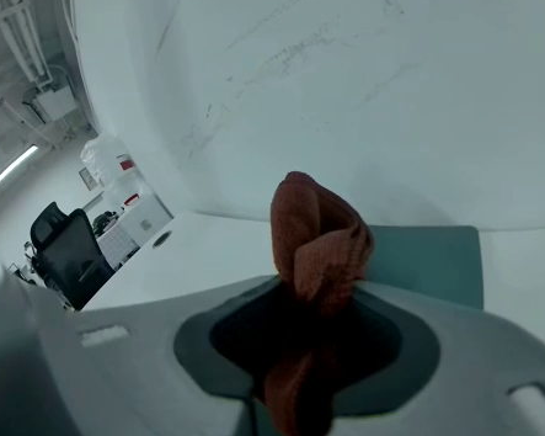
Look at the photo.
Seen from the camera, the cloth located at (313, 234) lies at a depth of 4.3 inches.
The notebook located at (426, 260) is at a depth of 4.0 inches.
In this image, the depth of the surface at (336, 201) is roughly 4.4 inches.
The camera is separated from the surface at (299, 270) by 3.9 inches.
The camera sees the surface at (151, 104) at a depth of 13.1 inches.
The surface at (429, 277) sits 3.7 inches from the camera.
